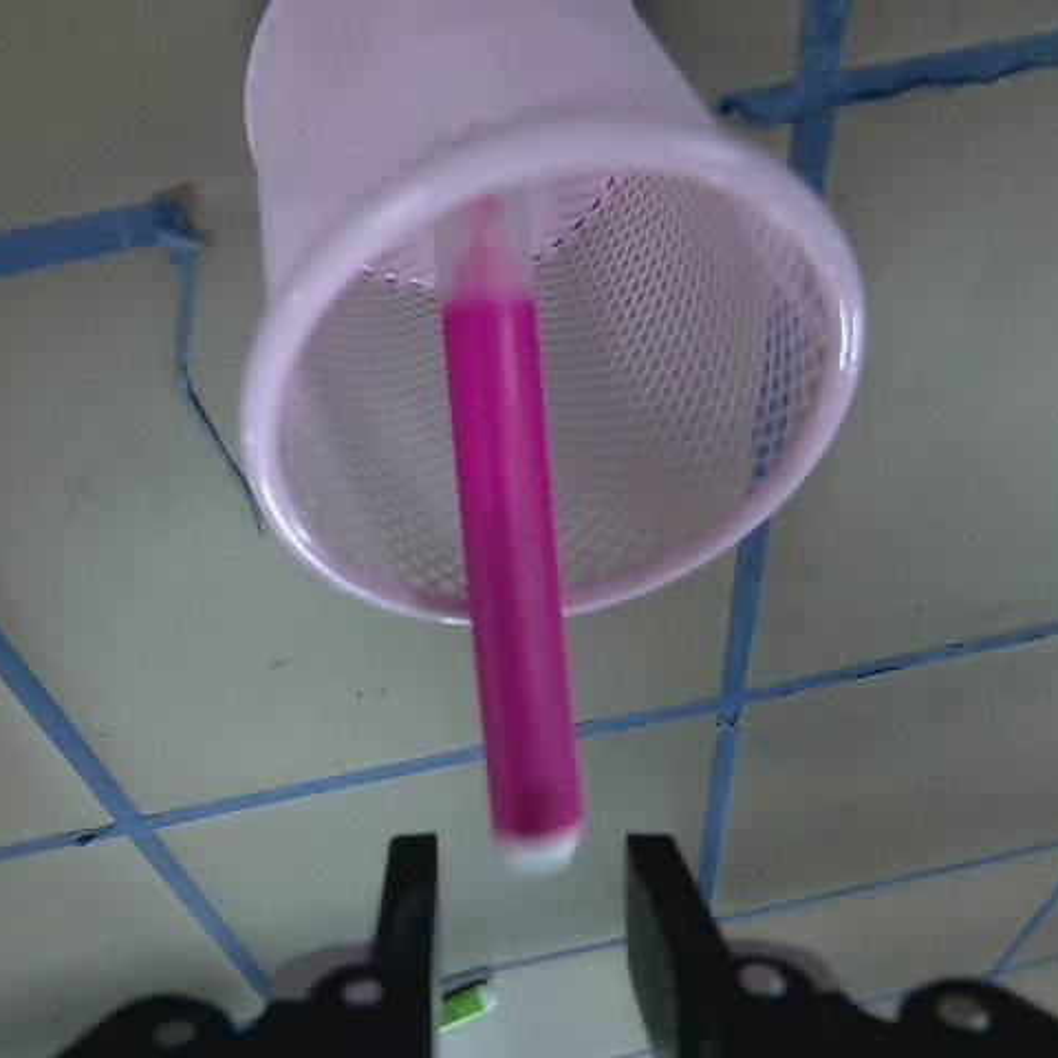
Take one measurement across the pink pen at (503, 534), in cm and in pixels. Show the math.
Real size ≈ 1.3 cm
Endpoints: (460, 538), (557, 529)
Size in the image = sqrt((557 - 460)^2 + (538 - 529)^2) = 97 px
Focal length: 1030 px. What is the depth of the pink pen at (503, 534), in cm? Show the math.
Depth = focal length * real size / size in the image = 1030 * 1.3 / 97 = 13.8 cm
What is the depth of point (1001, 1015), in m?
0.103
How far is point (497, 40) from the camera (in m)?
0.139
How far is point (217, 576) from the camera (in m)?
0.305
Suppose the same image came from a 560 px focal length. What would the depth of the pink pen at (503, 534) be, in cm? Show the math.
Depth = focal length * real size / size in the image = 560 * 1.3 / 97 = 7.5 cm
